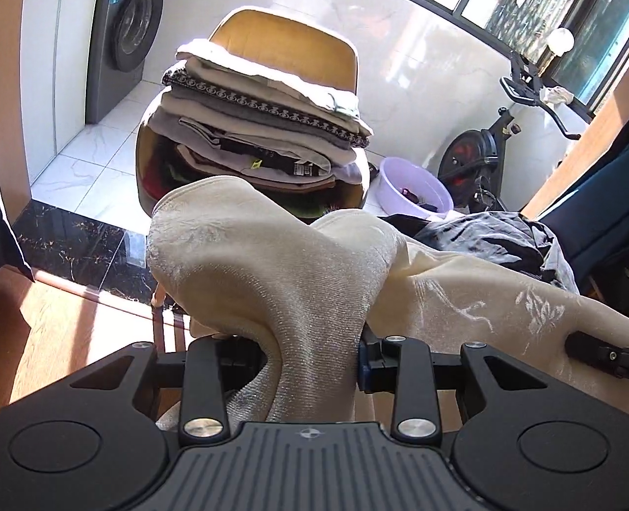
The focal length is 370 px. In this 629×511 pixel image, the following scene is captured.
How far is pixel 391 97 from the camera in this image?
6.268 feet

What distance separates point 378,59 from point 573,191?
4.485 feet

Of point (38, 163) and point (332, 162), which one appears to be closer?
point (332, 162)

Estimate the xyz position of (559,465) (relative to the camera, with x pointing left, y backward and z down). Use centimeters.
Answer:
(-4.2, -4.5, 3.7)

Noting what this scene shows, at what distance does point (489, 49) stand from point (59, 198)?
2.21m

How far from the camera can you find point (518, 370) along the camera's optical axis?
8.2 centimetres

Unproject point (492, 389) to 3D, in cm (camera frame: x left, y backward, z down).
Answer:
(-4.0, -7.2, 3.1)

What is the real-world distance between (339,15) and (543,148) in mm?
1289

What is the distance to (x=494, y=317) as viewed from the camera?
16.5 centimetres

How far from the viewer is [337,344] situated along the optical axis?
0.366 feet

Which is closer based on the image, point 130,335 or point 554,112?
point 130,335

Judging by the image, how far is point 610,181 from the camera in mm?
658

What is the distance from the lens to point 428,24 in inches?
62.54

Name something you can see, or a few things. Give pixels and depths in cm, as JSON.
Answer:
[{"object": "cream garment", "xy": [288, 284], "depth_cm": 11.1}, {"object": "tan chair", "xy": [288, 44], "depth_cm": 86.1}]

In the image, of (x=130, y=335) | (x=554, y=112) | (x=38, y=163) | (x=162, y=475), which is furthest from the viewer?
(x=554, y=112)

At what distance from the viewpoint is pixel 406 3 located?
4.959ft

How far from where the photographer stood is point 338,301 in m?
0.12

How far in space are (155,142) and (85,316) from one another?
0.56m
